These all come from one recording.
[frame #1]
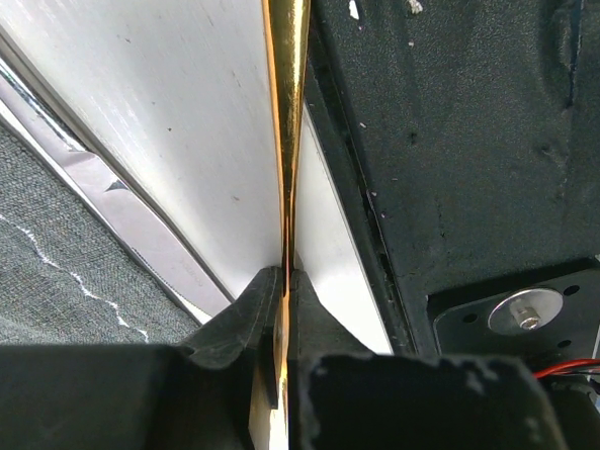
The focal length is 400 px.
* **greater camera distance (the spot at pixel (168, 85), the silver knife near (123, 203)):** the silver knife near (123, 203)
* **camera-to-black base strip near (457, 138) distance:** 117 mm
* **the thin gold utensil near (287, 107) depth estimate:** 107 mm
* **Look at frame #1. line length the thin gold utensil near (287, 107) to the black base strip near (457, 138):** 51 mm
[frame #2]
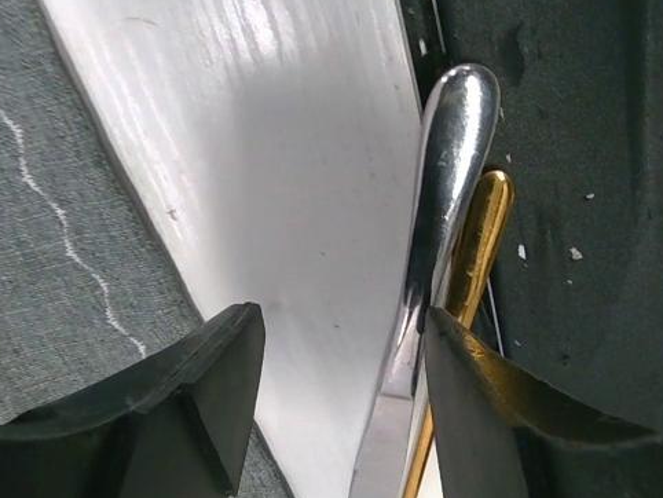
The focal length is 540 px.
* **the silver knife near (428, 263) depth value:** 145 mm
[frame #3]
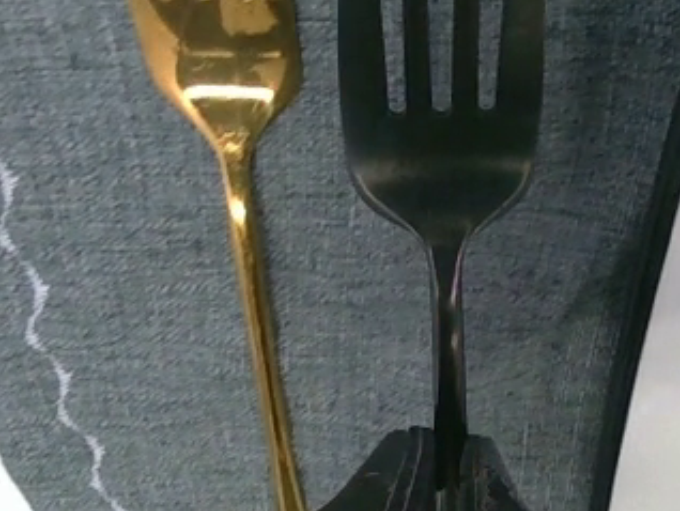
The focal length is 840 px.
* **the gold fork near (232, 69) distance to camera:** 136 mm
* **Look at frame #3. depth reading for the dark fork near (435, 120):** 113 mm
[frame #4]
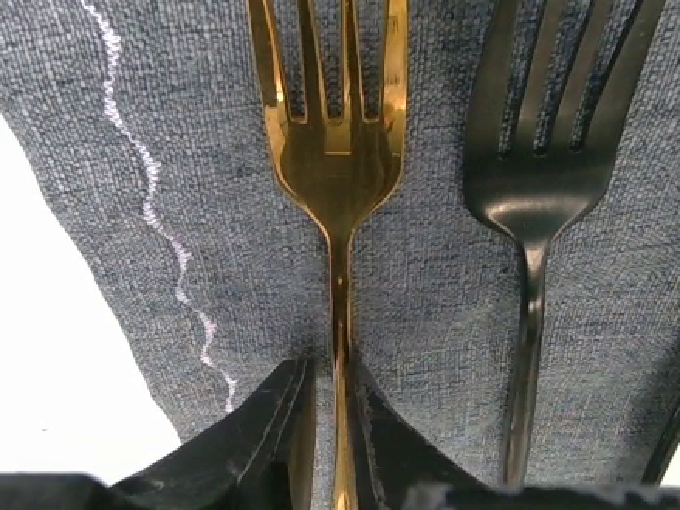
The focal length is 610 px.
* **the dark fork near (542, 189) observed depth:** 112 mm
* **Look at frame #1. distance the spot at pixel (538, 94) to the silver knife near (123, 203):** 126 mm
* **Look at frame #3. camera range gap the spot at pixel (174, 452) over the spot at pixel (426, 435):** 59 mm
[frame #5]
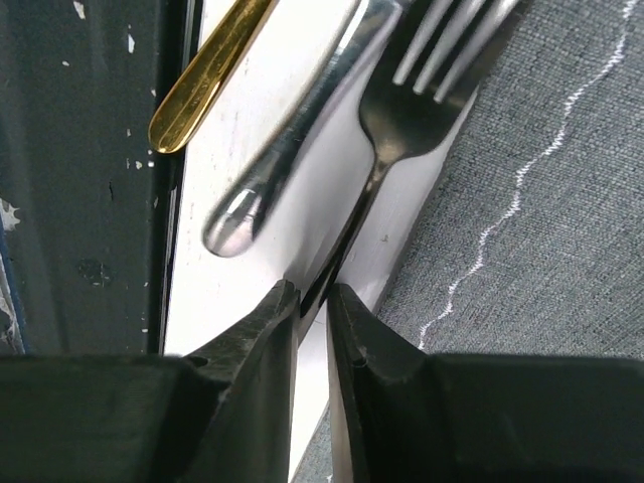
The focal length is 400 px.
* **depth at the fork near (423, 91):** 103 mm
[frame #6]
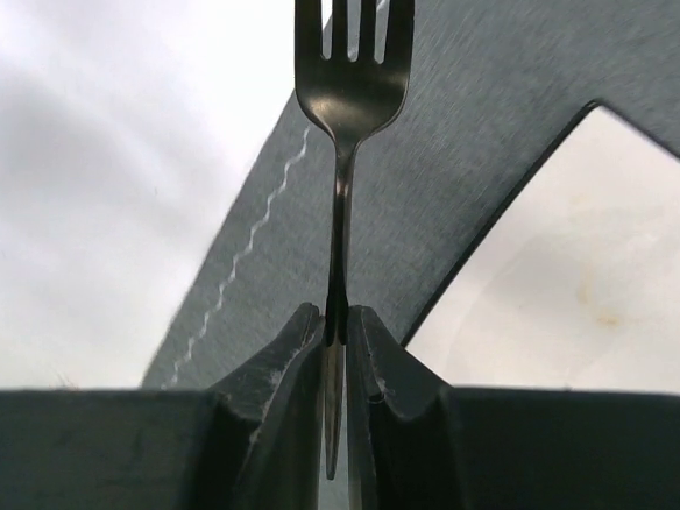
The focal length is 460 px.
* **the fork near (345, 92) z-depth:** 115 mm
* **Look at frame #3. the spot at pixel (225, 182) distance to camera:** 148 mm
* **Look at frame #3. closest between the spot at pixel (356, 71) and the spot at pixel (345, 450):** the spot at pixel (356, 71)
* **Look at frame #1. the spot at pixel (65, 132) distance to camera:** 108 mm
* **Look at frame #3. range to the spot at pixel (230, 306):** 167 mm
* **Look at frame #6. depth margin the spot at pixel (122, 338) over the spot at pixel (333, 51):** 204 mm
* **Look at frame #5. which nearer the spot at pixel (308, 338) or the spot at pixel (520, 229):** the spot at pixel (520, 229)
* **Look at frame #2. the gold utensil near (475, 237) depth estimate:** 142 mm
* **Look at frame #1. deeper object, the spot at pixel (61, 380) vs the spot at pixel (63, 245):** the spot at pixel (63, 245)
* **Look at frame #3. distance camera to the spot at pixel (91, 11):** 136 mm
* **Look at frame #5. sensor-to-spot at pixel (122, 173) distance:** 133 mm
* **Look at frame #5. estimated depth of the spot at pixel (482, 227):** 125 mm
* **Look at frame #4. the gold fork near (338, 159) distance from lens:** 109 mm
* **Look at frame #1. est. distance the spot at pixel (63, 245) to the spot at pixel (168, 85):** 68 mm
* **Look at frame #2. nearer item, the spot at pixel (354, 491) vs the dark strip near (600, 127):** the dark strip near (600, 127)
